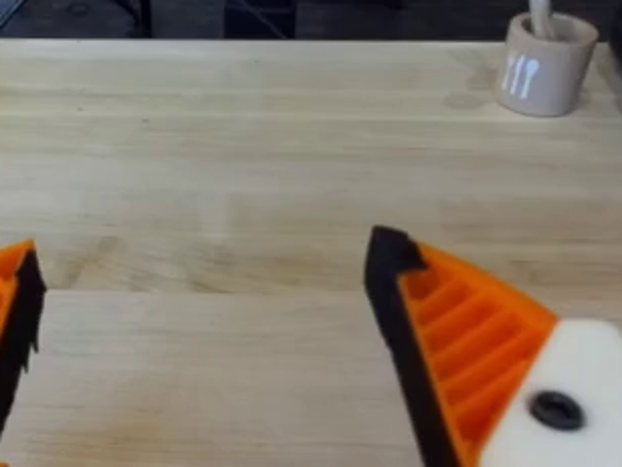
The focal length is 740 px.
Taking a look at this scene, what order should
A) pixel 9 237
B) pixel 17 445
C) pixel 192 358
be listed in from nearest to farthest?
pixel 17 445 → pixel 192 358 → pixel 9 237

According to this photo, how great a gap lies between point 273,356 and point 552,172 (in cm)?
25.3

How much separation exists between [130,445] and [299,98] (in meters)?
0.330

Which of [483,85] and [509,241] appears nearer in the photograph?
[509,241]

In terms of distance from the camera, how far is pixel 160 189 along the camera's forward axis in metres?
0.476

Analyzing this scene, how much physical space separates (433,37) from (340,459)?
2.513 meters

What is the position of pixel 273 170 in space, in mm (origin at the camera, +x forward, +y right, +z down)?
(502, -26, -43)

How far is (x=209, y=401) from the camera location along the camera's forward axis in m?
0.352

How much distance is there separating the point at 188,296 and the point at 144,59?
28.8cm

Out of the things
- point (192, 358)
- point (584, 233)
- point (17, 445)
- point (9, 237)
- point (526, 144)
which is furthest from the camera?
point (526, 144)

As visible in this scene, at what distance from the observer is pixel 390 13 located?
2811mm

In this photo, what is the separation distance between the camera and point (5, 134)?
0.510 meters

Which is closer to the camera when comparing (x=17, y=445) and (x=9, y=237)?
(x=17, y=445)

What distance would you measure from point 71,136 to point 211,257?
0.166 m

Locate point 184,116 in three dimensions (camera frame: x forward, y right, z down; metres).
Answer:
(0.547, -0.095, -0.088)

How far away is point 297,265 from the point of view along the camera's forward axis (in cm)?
43.1

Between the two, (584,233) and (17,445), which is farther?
(584,233)

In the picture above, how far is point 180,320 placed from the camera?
38.9 cm

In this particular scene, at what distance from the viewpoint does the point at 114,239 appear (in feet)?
1.420

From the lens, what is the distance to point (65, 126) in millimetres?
526

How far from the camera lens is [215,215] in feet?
1.509

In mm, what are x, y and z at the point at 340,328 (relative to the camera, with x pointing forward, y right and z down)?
(397, 14, 50)

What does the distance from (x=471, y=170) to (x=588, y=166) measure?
7.9cm
